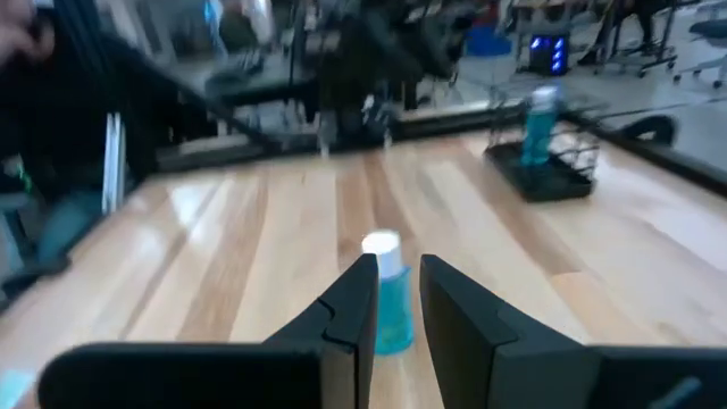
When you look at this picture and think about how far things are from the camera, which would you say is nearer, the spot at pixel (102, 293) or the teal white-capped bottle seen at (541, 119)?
the spot at pixel (102, 293)
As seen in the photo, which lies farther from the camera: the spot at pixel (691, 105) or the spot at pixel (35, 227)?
the spot at pixel (691, 105)
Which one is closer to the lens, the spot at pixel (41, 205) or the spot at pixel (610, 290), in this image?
the spot at pixel (610, 290)
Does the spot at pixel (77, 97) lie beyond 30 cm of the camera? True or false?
true
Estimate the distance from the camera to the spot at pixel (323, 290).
~32.6 cm
